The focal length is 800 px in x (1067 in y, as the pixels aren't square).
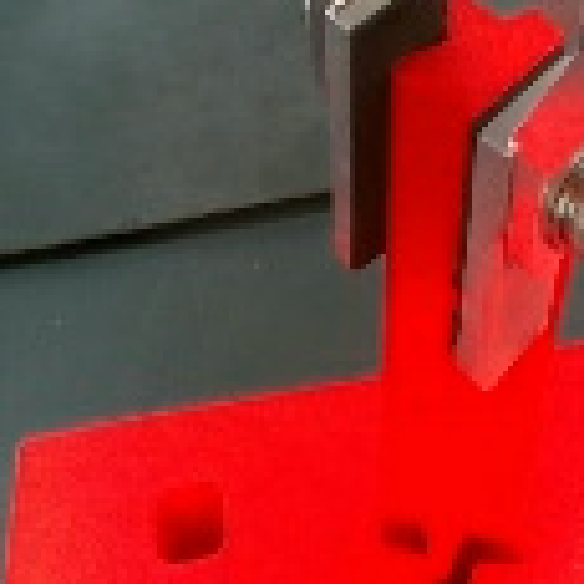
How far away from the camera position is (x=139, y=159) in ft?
1.138

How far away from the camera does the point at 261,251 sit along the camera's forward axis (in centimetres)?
34.4

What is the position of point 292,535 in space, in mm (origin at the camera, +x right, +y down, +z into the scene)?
(0, 48, 205)

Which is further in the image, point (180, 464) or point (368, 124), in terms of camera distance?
point (180, 464)

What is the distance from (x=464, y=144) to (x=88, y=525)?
0.425 feet

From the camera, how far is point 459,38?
14.2 centimetres

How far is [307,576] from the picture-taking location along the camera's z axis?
0.197 m

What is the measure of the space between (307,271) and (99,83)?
0.334ft

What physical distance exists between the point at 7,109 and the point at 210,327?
0.349 feet

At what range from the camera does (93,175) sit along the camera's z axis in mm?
346

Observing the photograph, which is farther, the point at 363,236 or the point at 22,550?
the point at 22,550

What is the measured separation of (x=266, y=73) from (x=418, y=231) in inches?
8.25

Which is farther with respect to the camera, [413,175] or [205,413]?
[205,413]

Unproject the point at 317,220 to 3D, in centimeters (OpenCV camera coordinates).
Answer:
(1.2, -2.3, 35.3)

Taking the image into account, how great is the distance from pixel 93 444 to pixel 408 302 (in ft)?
0.353

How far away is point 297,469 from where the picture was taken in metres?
0.217

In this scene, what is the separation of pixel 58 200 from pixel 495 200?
9.95 inches

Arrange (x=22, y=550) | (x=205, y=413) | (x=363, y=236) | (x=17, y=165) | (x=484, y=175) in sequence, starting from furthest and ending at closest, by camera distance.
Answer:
1. (x=17, y=165)
2. (x=205, y=413)
3. (x=22, y=550)
4. (x=363, y=236)
5. (x=484, y=175)

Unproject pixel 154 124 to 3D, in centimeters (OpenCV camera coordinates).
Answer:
(-5.5, -5.1, 34.7)

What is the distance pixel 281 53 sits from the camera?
0.348m

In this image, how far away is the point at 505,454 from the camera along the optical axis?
0.178 m

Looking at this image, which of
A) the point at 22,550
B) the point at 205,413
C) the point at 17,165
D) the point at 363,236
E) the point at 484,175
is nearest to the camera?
the point at 484,175

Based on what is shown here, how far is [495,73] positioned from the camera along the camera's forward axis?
0.135 m
